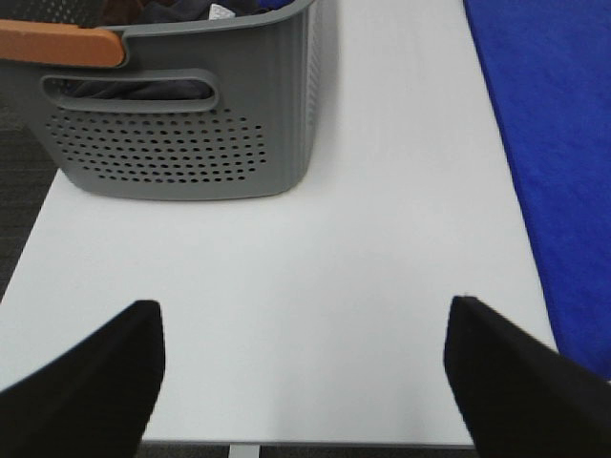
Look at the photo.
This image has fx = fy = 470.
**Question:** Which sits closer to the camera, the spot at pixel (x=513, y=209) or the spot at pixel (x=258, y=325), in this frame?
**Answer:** The spot at pixel (x=258, y=325)

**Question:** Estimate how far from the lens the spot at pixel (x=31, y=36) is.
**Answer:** 28 centimeters

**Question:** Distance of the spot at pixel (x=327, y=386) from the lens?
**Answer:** 34 centimeters

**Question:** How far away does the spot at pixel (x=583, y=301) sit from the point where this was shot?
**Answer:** 37 centimeters

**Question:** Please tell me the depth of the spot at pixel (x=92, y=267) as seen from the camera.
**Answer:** 40 centimeters

